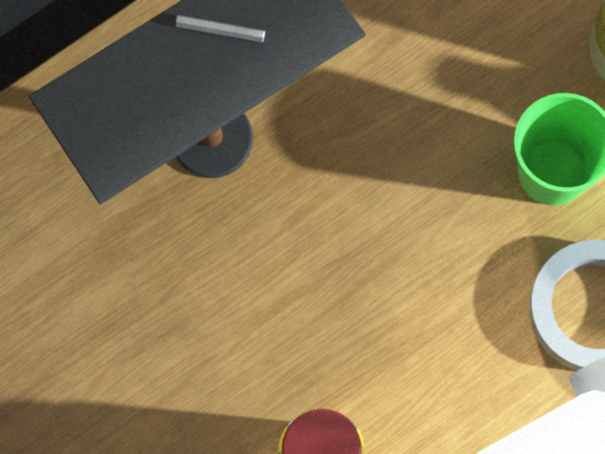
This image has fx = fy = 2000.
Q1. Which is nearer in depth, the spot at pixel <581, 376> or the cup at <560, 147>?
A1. The spot at pixel <581, 376>.

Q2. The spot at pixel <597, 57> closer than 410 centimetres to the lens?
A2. Yep.

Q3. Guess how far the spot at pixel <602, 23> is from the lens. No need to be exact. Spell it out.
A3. One hundred sixty-four centimetres.

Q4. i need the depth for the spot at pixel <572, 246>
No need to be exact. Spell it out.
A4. One hundred sixty-six centimetres.

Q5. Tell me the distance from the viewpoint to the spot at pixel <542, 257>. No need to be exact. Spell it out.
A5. One hundred sixty-eight centimetres.

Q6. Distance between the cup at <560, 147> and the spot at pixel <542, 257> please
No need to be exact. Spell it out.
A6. Ten centimetres.

